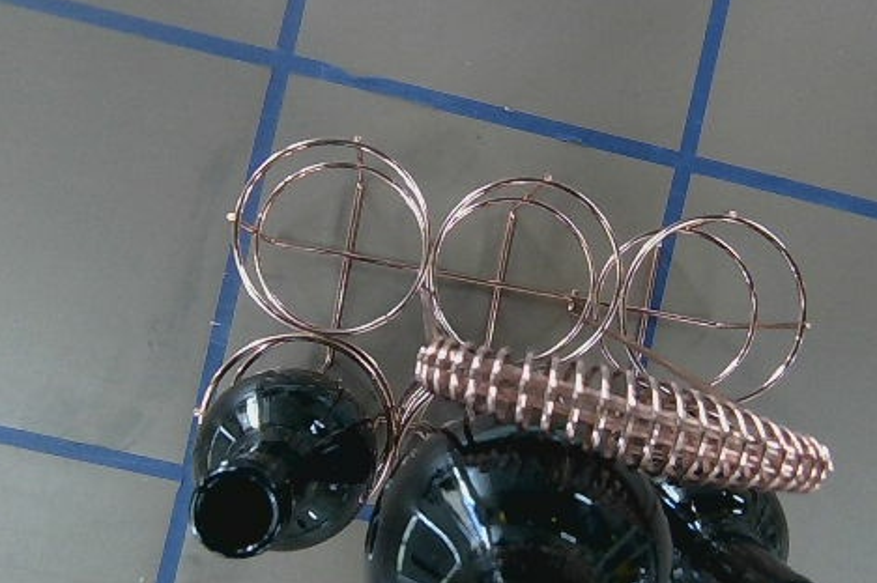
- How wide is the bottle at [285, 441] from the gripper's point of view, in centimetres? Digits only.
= 6.9
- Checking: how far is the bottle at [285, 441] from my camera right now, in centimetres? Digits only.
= 29.1
